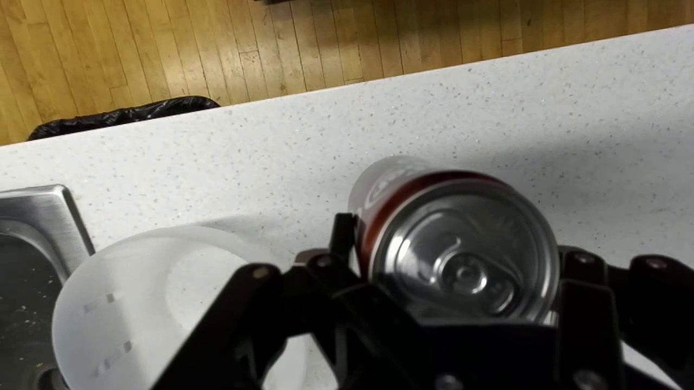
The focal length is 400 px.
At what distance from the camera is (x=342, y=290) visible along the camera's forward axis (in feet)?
0.34

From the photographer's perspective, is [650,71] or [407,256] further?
[650,71]

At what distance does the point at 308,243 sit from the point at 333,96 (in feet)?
0.45

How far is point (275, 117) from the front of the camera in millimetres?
351

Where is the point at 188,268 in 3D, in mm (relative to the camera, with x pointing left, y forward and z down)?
(157, 388, 71)

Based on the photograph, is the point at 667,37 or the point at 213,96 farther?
the point at 213,96

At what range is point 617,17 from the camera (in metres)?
1.08

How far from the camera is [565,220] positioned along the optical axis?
37.1cm

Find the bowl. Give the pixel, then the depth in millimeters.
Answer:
(141, 308), 385 millimeters

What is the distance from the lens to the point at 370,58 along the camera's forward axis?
1.14m

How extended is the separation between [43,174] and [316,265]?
0.37 metres

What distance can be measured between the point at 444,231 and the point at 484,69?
26.7cm

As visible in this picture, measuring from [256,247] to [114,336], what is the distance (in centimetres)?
15.2

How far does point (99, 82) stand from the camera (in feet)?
3.92

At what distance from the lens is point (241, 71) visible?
1174 millimetres

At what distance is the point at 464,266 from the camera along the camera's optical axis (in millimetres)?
113

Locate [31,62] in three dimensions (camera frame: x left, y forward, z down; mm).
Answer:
(949, 1187, -399)

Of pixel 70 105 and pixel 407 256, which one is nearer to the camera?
pixel 407 256
